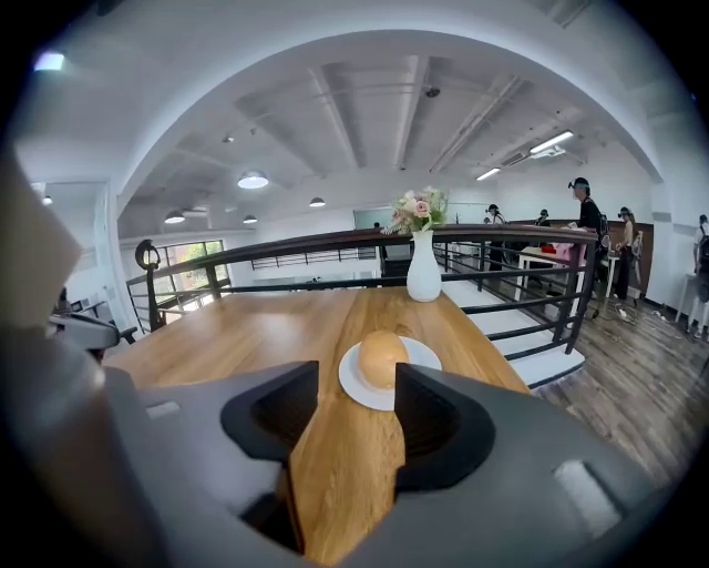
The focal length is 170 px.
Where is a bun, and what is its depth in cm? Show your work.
Position in the image: (382, 350)
Endpoints: (366, 382), (395, 334)
Size in pixels = sqrt((395 - 366)**2 + (382 - 334)**2) = 56 px
Physical size ~ 7.6 cm
Depth = focal length * physical size / size in pixels = 170 * 7.6 / 56 = 23.1 cm
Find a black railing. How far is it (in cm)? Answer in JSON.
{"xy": [481, 263], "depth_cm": 201.9}
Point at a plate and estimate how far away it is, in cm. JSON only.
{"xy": [372, 397], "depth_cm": 19.3}
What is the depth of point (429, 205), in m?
0.371
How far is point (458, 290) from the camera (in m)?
2.387
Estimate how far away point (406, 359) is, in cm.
20.5
